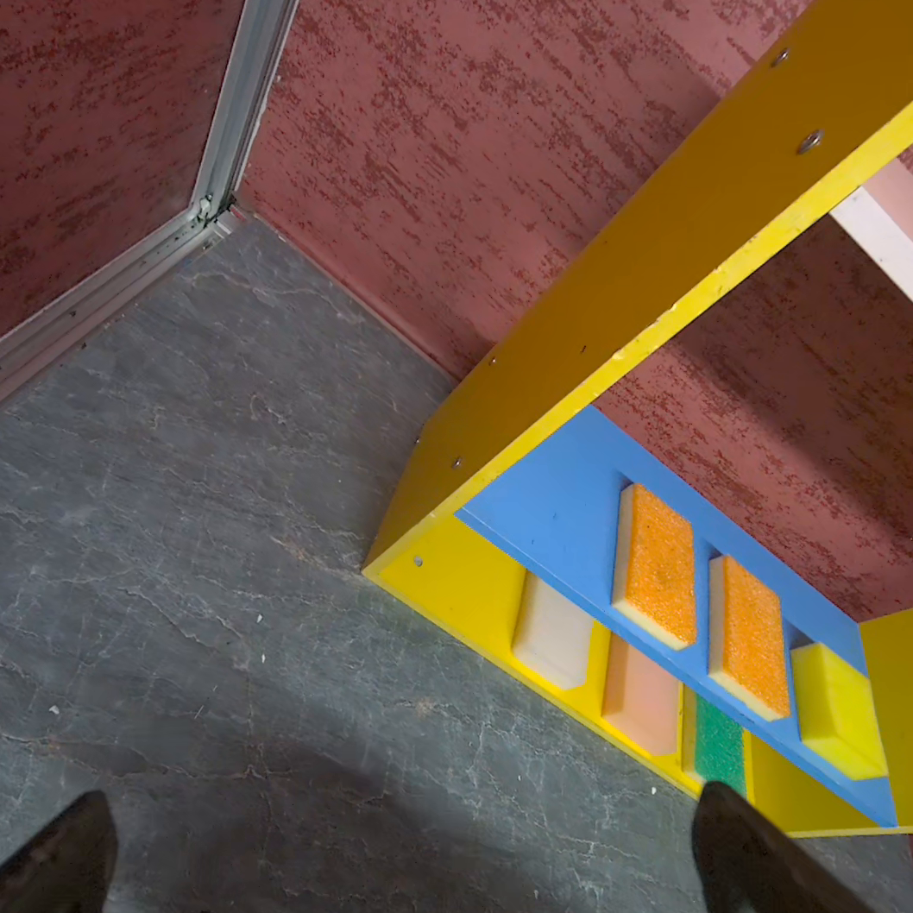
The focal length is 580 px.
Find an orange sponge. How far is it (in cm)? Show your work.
Pixel: (655, 588)
Endpoints: (651, 493), (655, 637)
Apparent span = √((655 − 651)² + (637 − 493)²) = 144 px
Real span ≈ 11.9 cm
Distance from the camera = focal length × real span ÷ apparent span = 580 × 11.9 ÷ 144 = 47.9 cm
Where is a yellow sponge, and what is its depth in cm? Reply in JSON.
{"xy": [834, 689], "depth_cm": 50.5}
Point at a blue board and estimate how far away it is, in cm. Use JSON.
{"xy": [545, 513], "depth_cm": 46.0}
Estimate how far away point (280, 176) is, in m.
0.651
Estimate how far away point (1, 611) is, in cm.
37.5
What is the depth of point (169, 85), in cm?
48.8
